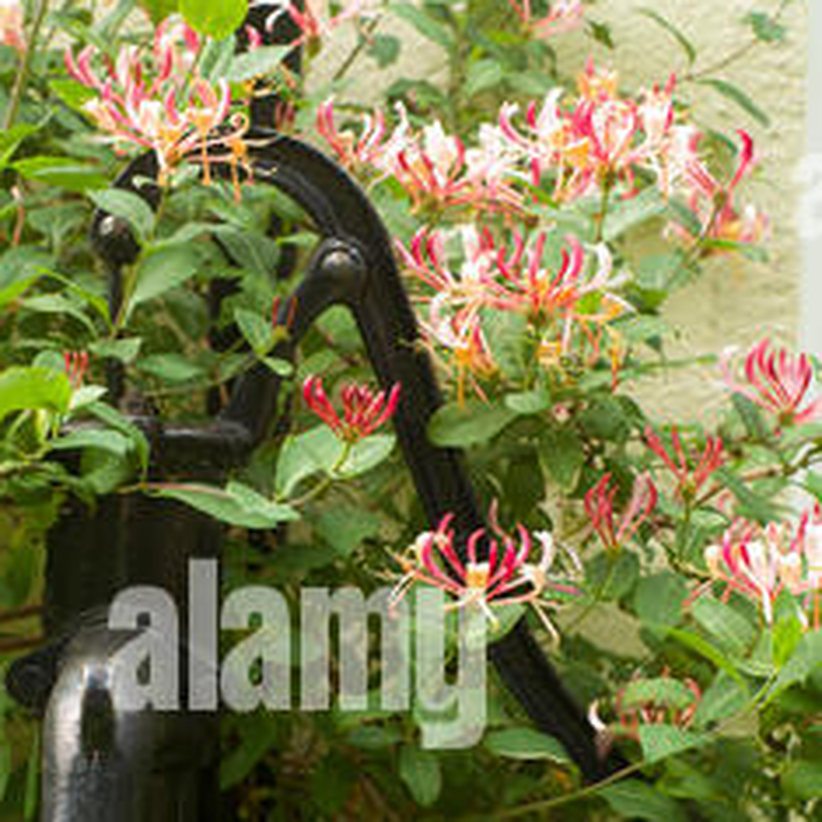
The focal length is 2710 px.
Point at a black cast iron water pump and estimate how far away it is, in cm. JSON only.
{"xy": [162, 764], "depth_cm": 145.4}
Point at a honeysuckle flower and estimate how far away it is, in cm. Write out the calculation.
Pixel: (162, 106)
Edge pixels: (68, 64), (243, 145)
Apparent size = √((243 - 68)² + (145 - 64)²) = 193 px
Real size ≈ 10.0 cm
Distance from the camera = focal length · real size / apparent size = 2710 · 10.0 / 193 = 140.4 cm
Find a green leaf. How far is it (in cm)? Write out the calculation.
Pixel: (229, 505)
Edge pixels: (152, 487), (295, 519)
Apparent size = √((295 - 152)² + (519 - 487)²) = 147 px
Real size ≈ 7.6 cm
Distance from the camera = focal length · real size / apparent size = 2710 · 7.6 / 147 = 140.1 cm
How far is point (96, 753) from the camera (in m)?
1.40
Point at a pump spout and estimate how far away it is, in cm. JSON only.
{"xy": [96, 764], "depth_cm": 140.1}
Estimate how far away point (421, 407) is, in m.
1.52
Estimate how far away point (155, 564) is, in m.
1.49
